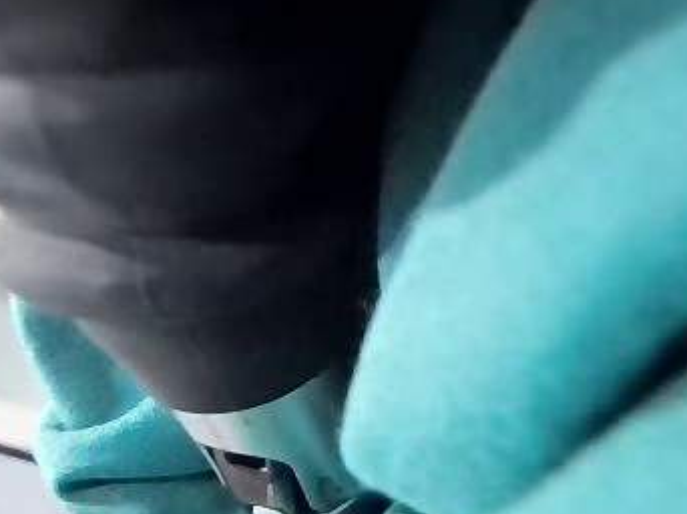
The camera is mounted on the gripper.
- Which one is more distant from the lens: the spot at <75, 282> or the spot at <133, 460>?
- The spot at <133, 460>
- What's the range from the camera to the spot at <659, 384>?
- 63 millimeters
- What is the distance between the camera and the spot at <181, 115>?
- 67 millimeters
